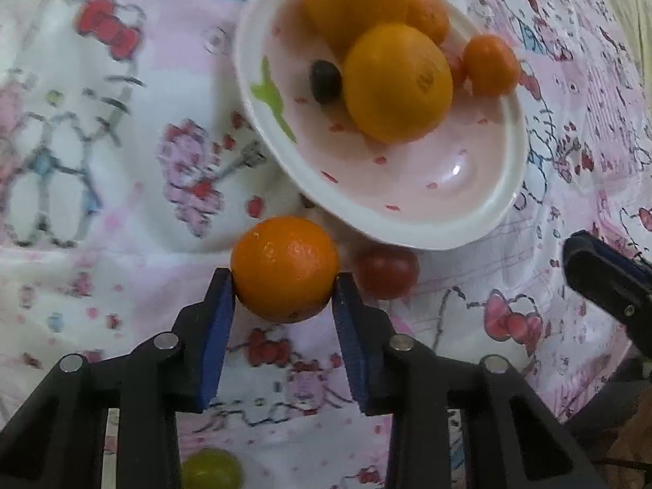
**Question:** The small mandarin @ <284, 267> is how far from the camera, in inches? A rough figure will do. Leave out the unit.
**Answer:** 4

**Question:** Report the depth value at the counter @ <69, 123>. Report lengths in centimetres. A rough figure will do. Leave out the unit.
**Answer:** 13

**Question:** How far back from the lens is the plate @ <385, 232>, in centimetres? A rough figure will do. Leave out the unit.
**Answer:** 14

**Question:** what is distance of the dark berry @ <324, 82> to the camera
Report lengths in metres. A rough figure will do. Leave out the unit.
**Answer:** 0.17

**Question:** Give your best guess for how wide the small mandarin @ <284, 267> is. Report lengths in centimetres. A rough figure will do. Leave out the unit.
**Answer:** 4

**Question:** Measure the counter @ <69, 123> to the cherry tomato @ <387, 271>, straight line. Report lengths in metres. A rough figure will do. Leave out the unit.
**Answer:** 0.17

